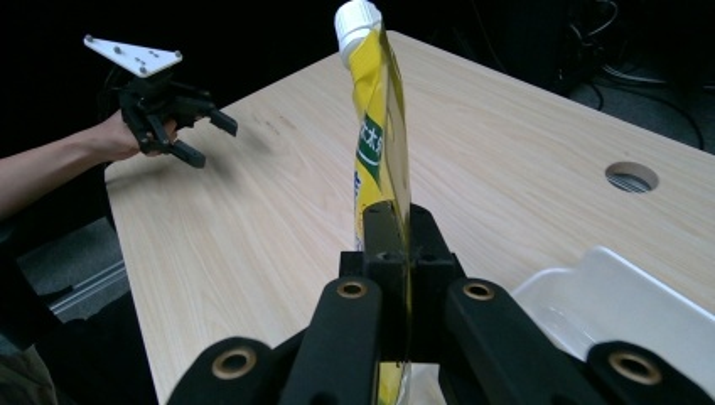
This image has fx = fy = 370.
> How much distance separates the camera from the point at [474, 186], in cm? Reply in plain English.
The point at [474, 186] lies at roughly 42.8 centimetres from the camera.
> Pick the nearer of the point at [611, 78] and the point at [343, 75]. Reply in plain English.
For the point at [611, 78] versus the point at [343, 75], closer to the camera is the point at [343, 75].
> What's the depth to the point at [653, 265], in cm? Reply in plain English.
The z-distance from the camera to the point at [653, 265] is 32.7 centimetres.
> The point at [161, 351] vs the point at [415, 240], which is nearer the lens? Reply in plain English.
Between the point at [161, 351] and the point at [415, 240], the one closer to the camera is the point at [415, 240].
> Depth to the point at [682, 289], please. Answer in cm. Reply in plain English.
From where the picture was taken, the point at [682, 289] is about 30.8 centimetres away.
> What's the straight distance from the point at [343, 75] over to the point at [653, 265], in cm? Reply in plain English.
The real-world distance between the point at [343, 75] and the point at [653, 265] is approximately 53.4 centimetres.
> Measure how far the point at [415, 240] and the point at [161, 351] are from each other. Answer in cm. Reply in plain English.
Between the point at [415, 240] and the point at [161, 351], the distance is 36.9 centimetres.
